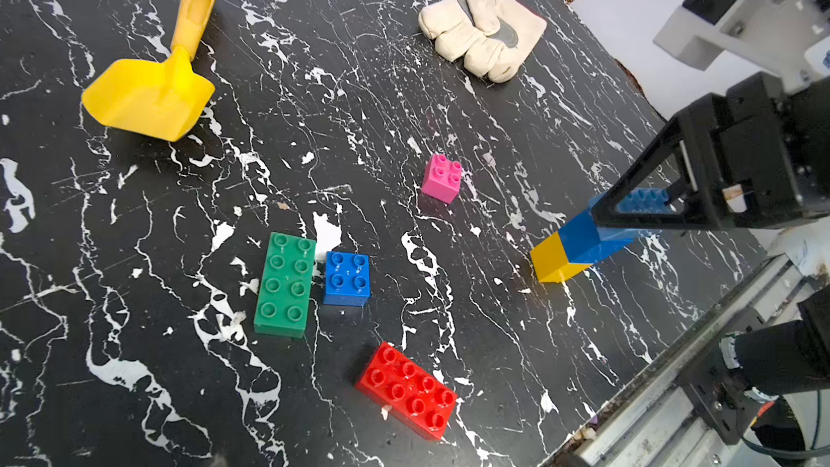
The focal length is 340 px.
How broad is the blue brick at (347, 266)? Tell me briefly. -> Maybe 3.1 cm.
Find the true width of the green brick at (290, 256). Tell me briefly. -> Looks like 3.0 cm.
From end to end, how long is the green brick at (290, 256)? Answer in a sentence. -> It measures roughly 6.5 cm.
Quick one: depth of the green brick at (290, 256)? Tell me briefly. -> 23.2 cm, roughly.
